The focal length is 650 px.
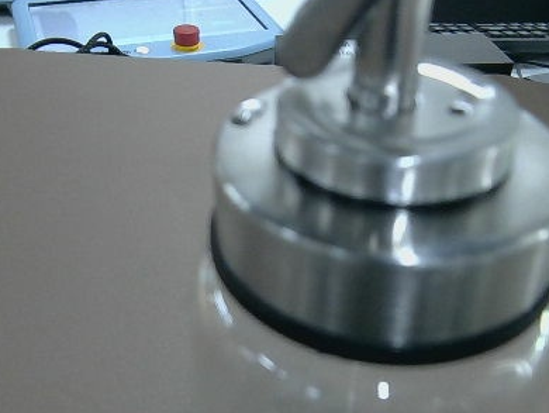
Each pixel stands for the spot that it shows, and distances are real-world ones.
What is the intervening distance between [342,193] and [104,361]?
0.216 metres

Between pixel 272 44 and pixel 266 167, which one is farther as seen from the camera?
pixel 272 44

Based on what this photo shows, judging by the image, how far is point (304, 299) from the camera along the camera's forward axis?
0.262 ft

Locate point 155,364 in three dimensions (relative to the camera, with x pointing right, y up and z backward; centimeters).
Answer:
(-5.0, -6.6, -27.0)

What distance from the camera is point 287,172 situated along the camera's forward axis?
84mm

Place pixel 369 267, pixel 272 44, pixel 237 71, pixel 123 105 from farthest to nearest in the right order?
pixel 272 44 > pixel 237 71 > pixel 123 105 > pixel 369 267

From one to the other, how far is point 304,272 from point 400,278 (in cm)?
1.2

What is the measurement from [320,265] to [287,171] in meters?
0.014

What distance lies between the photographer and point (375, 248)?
0.247ft

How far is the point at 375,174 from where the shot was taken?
0.078 meters

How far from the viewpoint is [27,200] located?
363mm

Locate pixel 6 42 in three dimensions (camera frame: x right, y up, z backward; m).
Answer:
(-0.323, 0.196, -0.807)

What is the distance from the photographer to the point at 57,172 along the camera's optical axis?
0.388 meters

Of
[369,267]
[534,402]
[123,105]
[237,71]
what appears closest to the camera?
[369,267]

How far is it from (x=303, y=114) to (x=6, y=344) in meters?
0.236

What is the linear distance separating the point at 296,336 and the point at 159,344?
20.6 centimetres

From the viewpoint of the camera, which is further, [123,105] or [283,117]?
[123,105]

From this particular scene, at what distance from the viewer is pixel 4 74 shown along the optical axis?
1.619 feet

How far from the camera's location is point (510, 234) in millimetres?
82

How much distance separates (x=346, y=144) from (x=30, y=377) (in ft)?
0.739

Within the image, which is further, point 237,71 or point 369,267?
point 237,71

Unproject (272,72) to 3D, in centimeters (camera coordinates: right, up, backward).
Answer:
(-0.2, 10.4, -51.9)

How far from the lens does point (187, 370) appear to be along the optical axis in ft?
0.877
